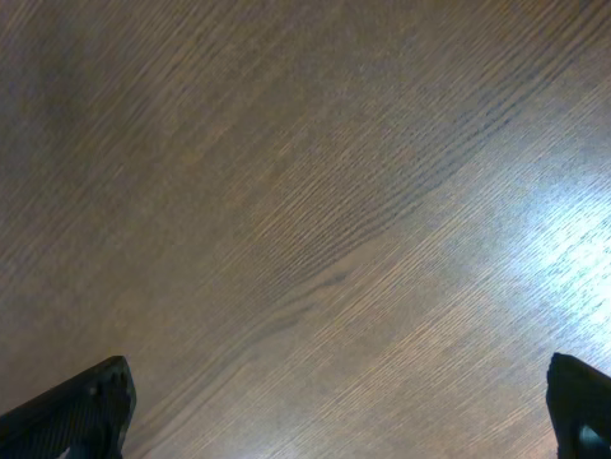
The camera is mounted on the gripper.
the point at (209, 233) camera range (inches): 12.2
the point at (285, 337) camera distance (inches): 12.7
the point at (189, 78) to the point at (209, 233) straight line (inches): 4.3
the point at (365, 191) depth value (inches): 11.5
